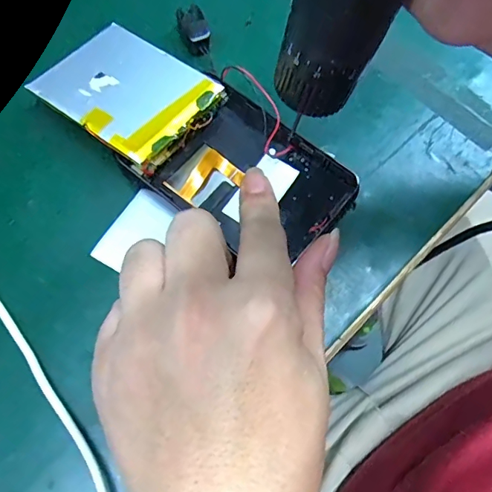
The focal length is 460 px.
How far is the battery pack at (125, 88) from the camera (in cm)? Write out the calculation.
Opposite edges: (26, 85), (224, 95)
Real size ≈ 10.0 cm
Apparent size = sqrt((224 - 26)^2 + (95 - 85)^2) = 198 px
Distance from the camera = focal length * real size / apparent size = 460 * 10.0 / 198 = 23.2 cm
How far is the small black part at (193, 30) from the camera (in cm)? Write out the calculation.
Opposite edges: (190, 4), (206, 54)
Real size ≈ 2.9 cm
Apparent size = sqrt((206 - 190)^2 + (54 - 4)^2) = 52 px
Distance from the camera = focal length * real size / apparent size = 460 * 2.9 / 52 = 25.7 cm
